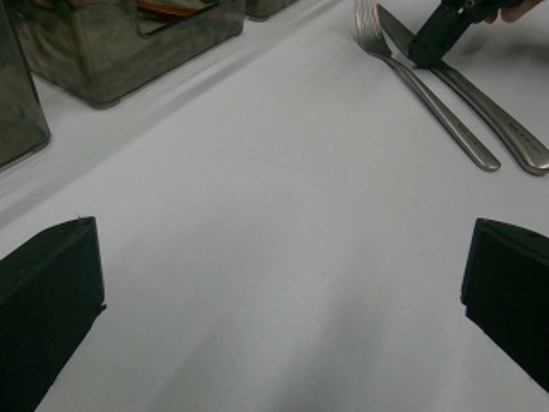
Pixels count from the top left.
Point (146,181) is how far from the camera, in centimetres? I'd say 18 cm.
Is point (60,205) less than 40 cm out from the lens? Yes.
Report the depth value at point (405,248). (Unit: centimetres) About 18 cm from the camera.
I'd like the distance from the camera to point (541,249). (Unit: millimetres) About 72 mm.
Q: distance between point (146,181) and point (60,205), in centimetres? About 4 cm apart.
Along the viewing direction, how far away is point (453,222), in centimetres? It's 19 cm away.
